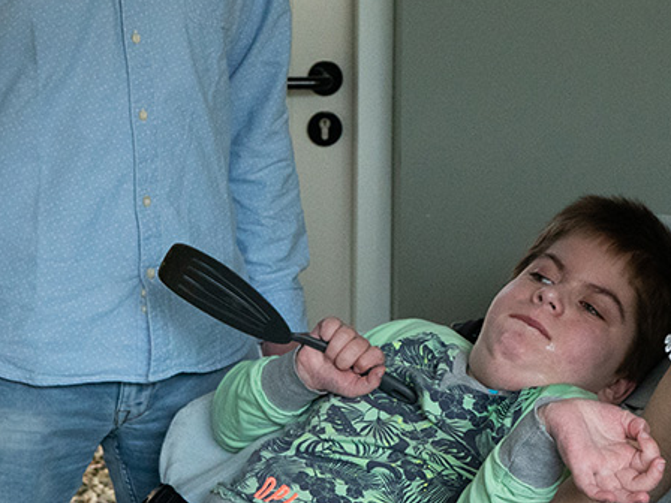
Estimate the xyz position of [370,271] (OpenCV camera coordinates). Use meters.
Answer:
(0.06, 0.03, 2.70)

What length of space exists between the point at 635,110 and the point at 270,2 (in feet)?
2.70

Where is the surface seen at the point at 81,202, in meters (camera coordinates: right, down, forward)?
(-0.31, -0.06, 1.87)

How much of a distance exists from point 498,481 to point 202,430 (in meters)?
0.46

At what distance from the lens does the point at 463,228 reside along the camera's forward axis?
103 inches

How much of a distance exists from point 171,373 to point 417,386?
31 cm

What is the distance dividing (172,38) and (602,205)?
0.57 m

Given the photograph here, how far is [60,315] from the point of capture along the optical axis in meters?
1.87

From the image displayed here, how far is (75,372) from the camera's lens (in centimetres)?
188

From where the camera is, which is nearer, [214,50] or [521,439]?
[521,439]

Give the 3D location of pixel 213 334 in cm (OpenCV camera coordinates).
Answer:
(-16, 11, 197)

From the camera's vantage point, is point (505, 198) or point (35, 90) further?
point (505, 198)

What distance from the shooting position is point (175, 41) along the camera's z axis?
1.89m

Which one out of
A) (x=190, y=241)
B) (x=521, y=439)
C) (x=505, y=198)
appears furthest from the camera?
(x=505, y=198)

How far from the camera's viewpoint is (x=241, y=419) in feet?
6.02

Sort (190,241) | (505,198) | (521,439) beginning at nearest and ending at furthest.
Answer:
(521,439), (190,241), (505,198)

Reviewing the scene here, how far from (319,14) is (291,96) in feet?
0.49

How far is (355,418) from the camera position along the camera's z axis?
1.80m

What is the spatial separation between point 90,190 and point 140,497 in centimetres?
43

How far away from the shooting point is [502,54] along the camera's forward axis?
2579mm

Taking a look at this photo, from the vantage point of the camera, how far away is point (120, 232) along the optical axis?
1.89 metres

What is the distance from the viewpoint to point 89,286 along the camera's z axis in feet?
6.16
